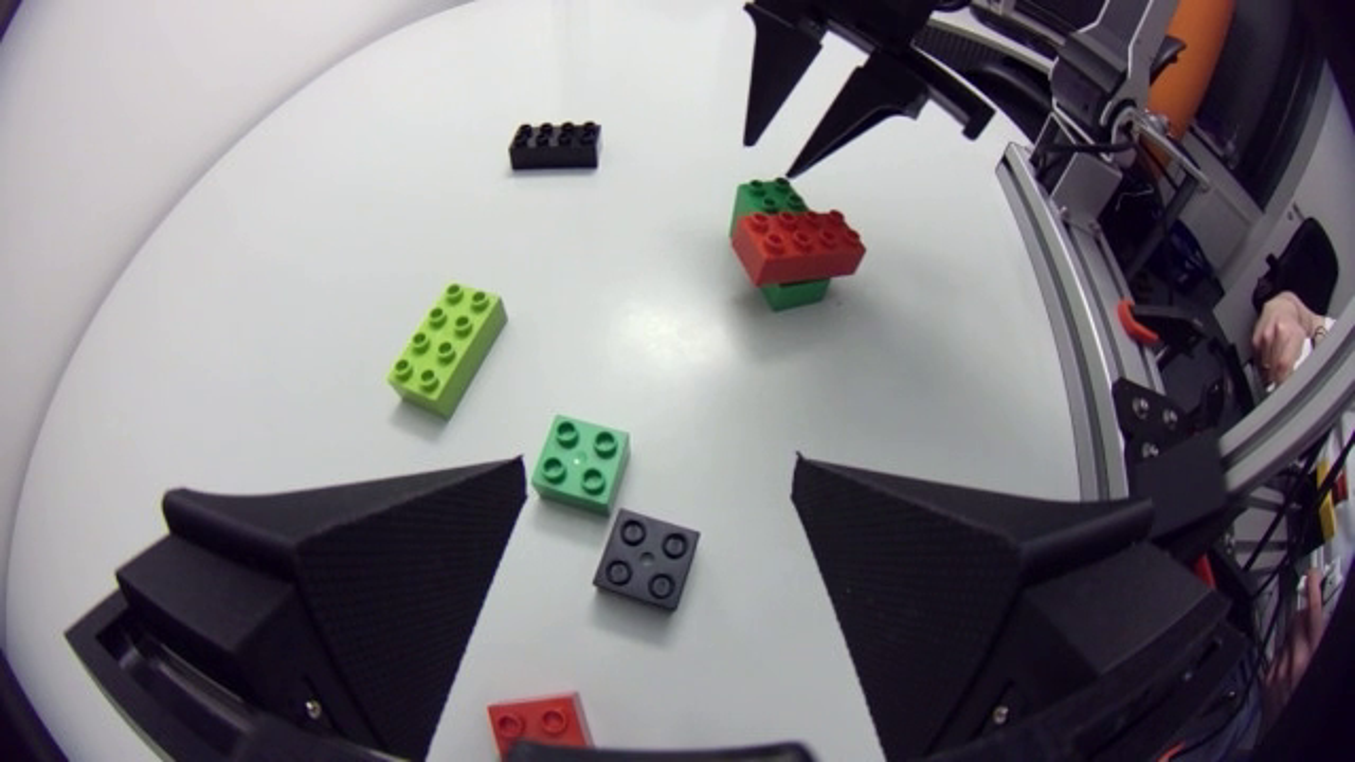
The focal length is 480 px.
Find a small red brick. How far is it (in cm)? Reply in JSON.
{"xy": [536, 727], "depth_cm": 12.2}
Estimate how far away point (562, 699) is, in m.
0.129
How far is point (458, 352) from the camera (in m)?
0.208
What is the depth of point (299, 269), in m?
0.265
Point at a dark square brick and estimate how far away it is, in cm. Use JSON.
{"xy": [648, 559], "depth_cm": 16.1}
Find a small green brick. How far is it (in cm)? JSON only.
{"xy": [581, 460], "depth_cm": 18.1}
